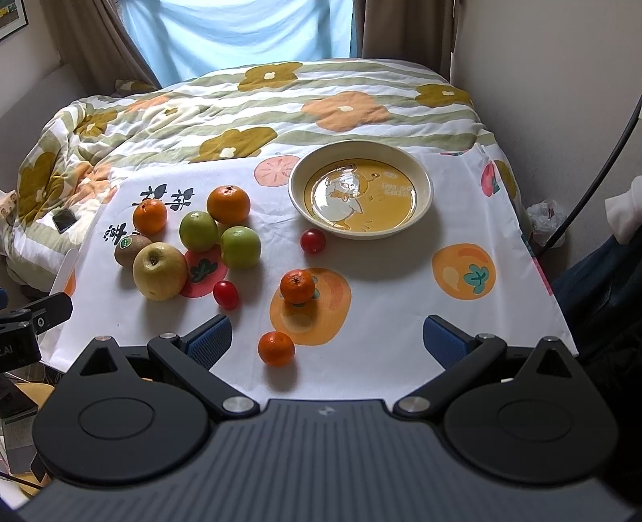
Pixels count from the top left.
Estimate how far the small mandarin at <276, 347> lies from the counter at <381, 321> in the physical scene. 11.8 cm
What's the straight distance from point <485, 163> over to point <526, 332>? 29.3 cm
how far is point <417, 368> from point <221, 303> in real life 22.6 cm
